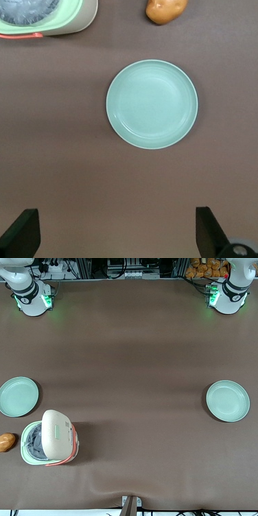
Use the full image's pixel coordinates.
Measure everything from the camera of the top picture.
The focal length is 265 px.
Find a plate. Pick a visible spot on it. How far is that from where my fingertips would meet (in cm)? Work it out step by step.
Where the fingertips would meet: pixel (120, 204), depth ≈ 15.5 cm
Plate: pixel (151, 104), depth ≈ 59.1 cm
Ahead = object depth - fingertip depth = 59.1 - 15.5 = 43.6 cm
Right of the fingertips ≈ 4.2 cm
Down from the fingertips ≈ -7.4 cm
Total distance = √(ahead² + right² + down²) = √(43.6² + 4.2² + (-7.4)²) = 44.4 cm
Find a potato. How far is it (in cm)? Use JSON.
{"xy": [167, 0], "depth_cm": 49.6}
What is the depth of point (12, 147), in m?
0.65
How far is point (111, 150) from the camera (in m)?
0.63
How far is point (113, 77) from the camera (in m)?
0.59
